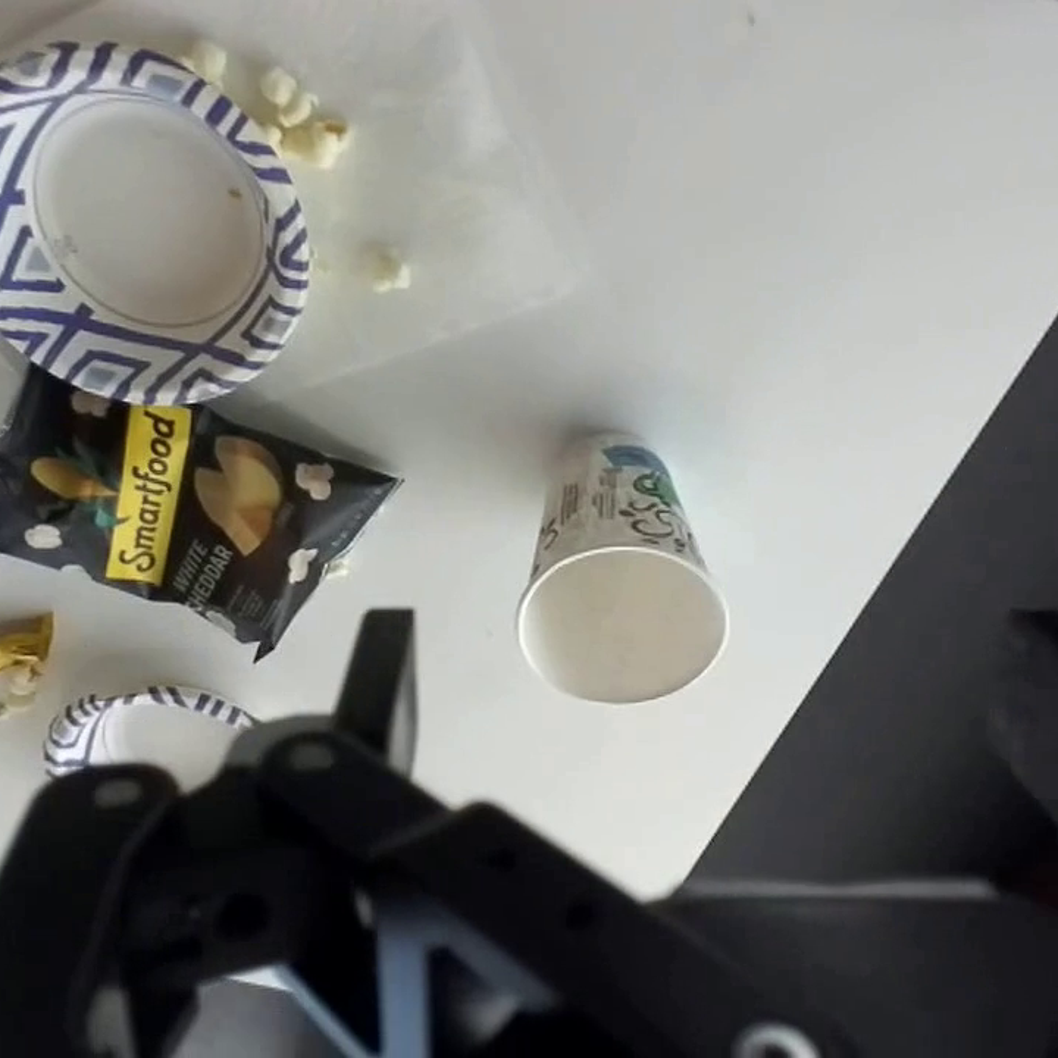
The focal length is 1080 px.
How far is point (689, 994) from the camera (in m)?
0.073
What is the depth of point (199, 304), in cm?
49.2
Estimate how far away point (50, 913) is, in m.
0.091
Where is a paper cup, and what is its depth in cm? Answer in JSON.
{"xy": [622, 619], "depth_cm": 46.0}
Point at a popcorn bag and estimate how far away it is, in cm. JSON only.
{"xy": [204, 516], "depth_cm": 51.7}
